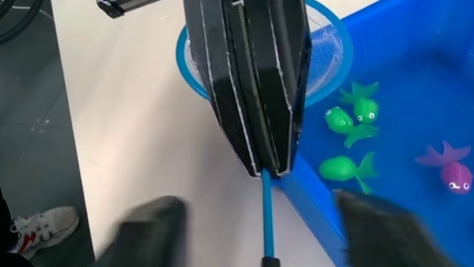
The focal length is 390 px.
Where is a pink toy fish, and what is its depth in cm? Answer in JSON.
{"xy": [455, 176], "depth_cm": 24.5}
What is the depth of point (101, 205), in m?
0.314
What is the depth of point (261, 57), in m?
0.101
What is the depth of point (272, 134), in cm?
10.7
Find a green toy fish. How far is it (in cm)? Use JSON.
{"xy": [339, 121], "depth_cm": 27.6}
